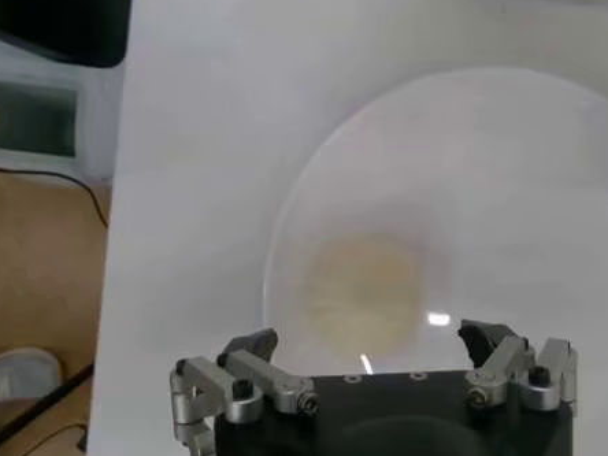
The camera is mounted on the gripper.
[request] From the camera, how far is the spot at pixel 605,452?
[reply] 0.317 m
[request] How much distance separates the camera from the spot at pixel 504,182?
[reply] 0.313 m
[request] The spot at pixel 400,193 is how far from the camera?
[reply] 0.314 m
